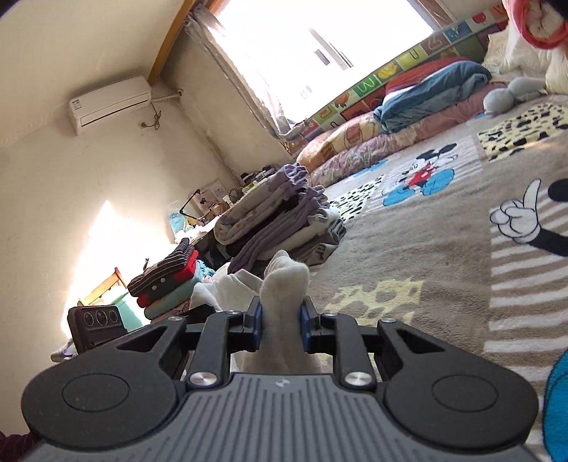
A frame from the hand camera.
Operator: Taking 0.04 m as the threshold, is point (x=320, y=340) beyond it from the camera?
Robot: yep
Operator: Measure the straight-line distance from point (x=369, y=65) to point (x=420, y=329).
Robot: approx. 1.70 m
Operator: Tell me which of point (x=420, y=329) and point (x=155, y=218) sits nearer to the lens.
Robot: point (x=420, y=329)
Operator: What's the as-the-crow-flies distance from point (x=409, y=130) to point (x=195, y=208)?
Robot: approx. 1.72 m
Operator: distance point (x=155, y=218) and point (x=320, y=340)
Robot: approx. 2.14 m
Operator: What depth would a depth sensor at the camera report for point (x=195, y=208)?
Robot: approx. 2.12 m
